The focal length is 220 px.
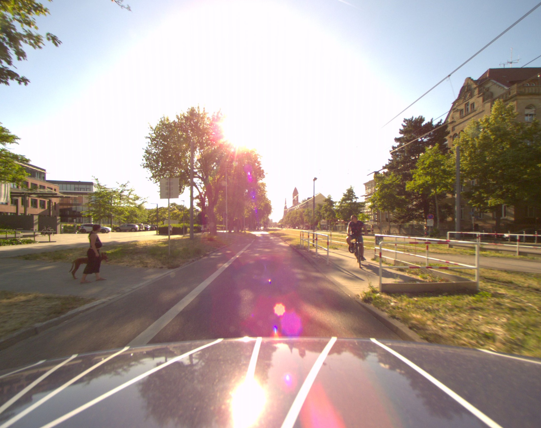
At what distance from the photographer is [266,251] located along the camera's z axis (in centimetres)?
1441

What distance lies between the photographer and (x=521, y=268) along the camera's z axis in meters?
8.01

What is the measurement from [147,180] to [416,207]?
41.8m

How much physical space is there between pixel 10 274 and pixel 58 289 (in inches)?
115

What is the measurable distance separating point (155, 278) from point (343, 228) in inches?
2695

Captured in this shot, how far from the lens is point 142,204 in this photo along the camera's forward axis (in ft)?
221

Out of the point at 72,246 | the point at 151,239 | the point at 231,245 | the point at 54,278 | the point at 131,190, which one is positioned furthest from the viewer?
the point at 131,190

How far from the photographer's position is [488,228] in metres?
30.1

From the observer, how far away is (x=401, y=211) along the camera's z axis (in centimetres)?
4075

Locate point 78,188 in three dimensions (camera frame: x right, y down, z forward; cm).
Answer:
(-6936, -886, 7653)

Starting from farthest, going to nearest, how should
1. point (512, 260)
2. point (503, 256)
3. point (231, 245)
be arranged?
point (231, 245) > point (503, 256) > point (512, 260)

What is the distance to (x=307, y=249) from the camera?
549 inches

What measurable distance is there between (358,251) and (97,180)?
4636 centimetres

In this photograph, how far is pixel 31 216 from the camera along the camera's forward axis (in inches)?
967

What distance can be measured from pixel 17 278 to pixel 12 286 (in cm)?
97

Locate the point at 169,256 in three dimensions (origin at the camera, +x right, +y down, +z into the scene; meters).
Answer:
(-4.88, 2.07, 10.21)

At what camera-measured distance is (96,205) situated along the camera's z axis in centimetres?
4198

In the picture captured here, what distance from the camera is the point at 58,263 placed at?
8484 mm

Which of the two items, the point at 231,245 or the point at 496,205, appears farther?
the point at 496,205

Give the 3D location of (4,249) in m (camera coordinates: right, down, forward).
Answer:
(-15.32, 2.05, 11.79)

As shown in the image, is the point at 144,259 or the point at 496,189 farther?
the point at 496,189

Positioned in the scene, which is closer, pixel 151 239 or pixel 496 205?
pixel 151 239

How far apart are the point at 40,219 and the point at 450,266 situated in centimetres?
4239
